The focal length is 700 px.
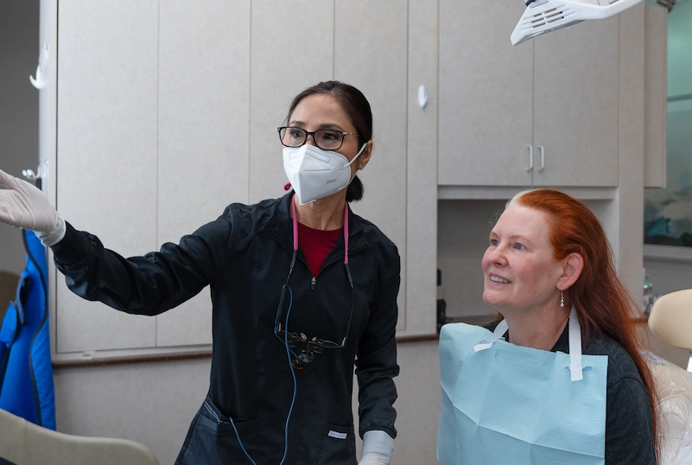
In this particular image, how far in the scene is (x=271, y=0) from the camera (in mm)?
2780

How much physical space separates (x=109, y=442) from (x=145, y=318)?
49 centimetres

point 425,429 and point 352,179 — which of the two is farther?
point 425,429

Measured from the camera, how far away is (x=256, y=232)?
162 centimetres

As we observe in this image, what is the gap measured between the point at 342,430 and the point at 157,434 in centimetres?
125

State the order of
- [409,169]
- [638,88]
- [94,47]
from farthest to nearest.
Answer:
[638,88]
[409,169]
[94,47]

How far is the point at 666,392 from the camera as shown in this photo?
1.74 metres

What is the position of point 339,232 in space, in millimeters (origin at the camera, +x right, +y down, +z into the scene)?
(-17, 1, 1704)

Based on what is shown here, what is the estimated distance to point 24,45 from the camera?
4.18 metres

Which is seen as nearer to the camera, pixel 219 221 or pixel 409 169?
pixel 219 221

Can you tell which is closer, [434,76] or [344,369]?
[344,369]

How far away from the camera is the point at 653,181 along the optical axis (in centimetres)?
373

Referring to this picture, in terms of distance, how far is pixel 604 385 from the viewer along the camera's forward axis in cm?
140

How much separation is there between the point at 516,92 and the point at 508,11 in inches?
14.5

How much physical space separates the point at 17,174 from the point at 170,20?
6.92 ft

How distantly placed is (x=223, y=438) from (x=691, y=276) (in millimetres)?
4701

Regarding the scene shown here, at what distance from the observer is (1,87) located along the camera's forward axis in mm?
4143

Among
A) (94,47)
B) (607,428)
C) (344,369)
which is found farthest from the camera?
(94,47)

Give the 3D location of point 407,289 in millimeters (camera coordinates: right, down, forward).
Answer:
(269, 253, 3071)

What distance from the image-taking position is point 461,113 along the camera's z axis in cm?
318

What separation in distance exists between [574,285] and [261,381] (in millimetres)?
732

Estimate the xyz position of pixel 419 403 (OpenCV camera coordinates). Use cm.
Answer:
(33, 76, 309)

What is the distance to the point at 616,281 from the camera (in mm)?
1562
